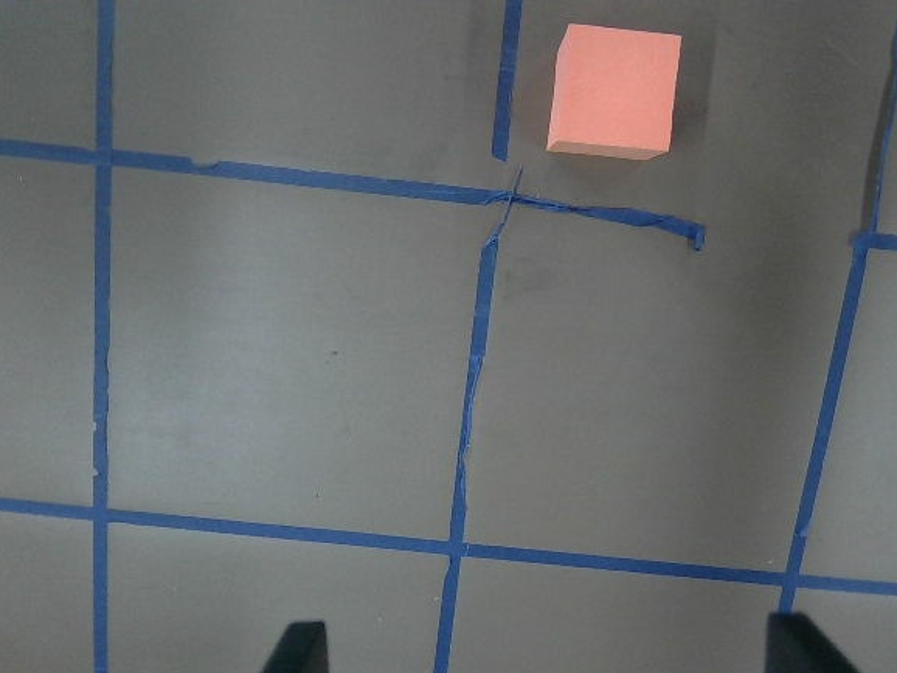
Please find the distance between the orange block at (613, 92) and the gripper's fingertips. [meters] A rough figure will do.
0.31 meters.

